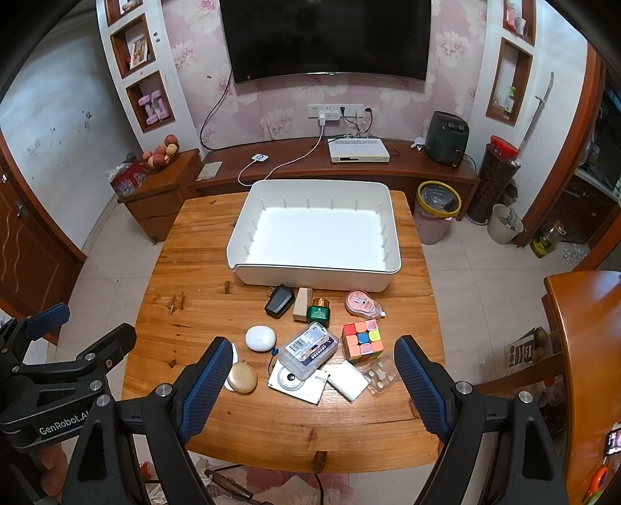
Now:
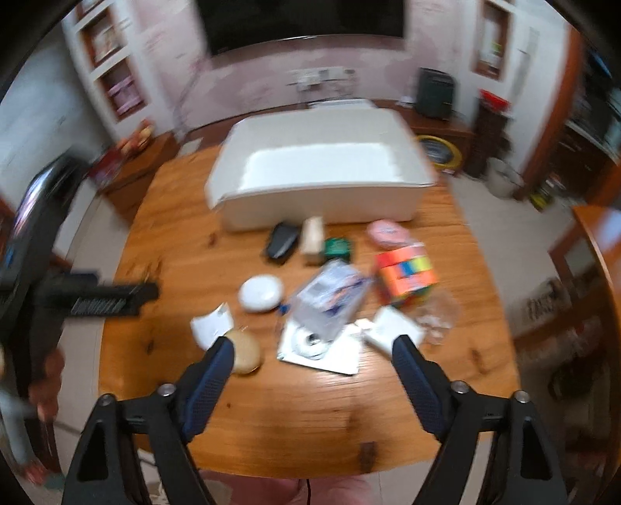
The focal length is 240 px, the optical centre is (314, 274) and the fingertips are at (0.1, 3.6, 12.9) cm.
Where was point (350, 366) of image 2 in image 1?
[315, 398]
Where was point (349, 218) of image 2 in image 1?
[334, 287]
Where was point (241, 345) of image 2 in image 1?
[243, 373]
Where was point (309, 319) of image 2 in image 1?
[290, 363]
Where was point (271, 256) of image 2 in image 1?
[271, 311]
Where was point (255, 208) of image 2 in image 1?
[261, 273]
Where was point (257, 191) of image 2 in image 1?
[263, 264]
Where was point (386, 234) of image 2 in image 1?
[359, 304]
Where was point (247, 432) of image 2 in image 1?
[239, 432]
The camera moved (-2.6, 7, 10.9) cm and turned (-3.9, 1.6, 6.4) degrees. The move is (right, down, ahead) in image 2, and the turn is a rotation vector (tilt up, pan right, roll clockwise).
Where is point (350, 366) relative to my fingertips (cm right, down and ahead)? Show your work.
In image 1: (315, 398)
Lens distortion: small
With the camera's turn undone = (315, 398) rotated by (3.9, -1.6, -6.4) degrees = (321, 377)
Disparity in x = 321 - 350 = -29 px
Pixels from centre = 321 - 314 = 7 px
Depth = (focal length × move right - pixels from centre × move ahead) / disparity = (240 × (-2.6) - 7 × 10.9) / (-29) = (-624 - 76.3) / (-29) = -700.3 / (-29) = 24.1 cm
Right of the camera ≈ 3.9 cm
Down from the camera ≈ 9.8 cm
From the fingertips = (right, down, depth) - fingertips = (3.9, 9.8, 24.1) - (0.1, 3.6, 12.9) = (3.8, 6.2, 11.2) cm
Would closing now pinch that exact spot? no
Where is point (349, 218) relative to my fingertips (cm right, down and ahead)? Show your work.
In image 1: (334, 287)
Lens distortion: small
With the camera's turn undone = (334, 287) rotated by (3.9, -1.6, -6.4) degrees = (328, 269)
Disparity in y = 269 - 218 = 51 px
Pixels from centre = 269 - 274 = -5 px
Depth = (focal length × move down - pixels from centre × move ahead) / disparity = (240 × 7 - (-5) × 10.9) / 51 = (1680 - (-54.5)) / 51 = 1734.5 / 51 = 34.0 cm
Right of the camera ≈ 5.2 cm
Down from the camera ≈ -8.1 cm
From the fingertips = (right, down, depth) - fingertips = (5.2, -8.1, 34.0) - (0.1, 3.6, 12.9) = (5.1, -11.7, 21.1) cm
Would closing now pinch that exact spot? no
